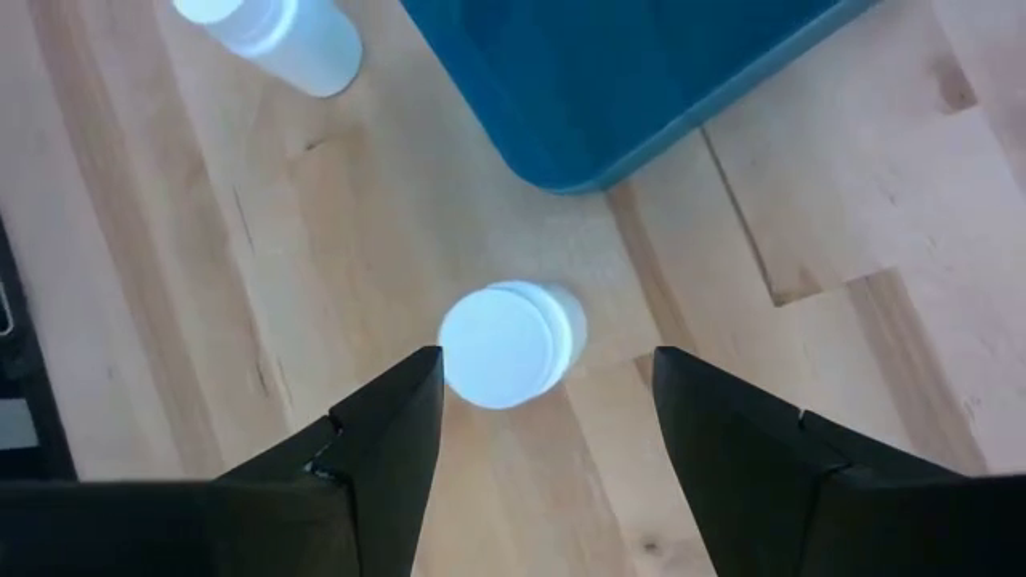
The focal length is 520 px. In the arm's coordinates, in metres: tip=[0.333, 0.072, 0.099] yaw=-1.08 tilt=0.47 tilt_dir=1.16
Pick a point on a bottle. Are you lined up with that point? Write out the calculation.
Bottle: at (294, 34)
Going straight down, the gripper lands at: (617, 332)
Error right in the picture ≈ -0.119 m
Error up in the picture ≈ 0.116 m
Picture right, in the arm's axes = (cos(yaw), sin(yaw)) = (cos(-1.08), sin(-1.08)) = (0.471, -0.882)
Picture up, in the arm's axes = (-sin(yaw), cos(yaw)) = (0.882, 0.471)
Move = error right × picture right + error up × picture up = -0.119 × (0.471, -0.882) + 0.116 × (0.882, 0.471) = (0.046, 0.160) m
Goal = tip + move = (0.333, 0.072) + (0.046, 0.160) = (0.379, 0.232) m
Length of the move = √(0.046² + 0.160²) = 0.166 m
Lined up (within 0.02 m)? 0.166 ≥ 0.02, so no
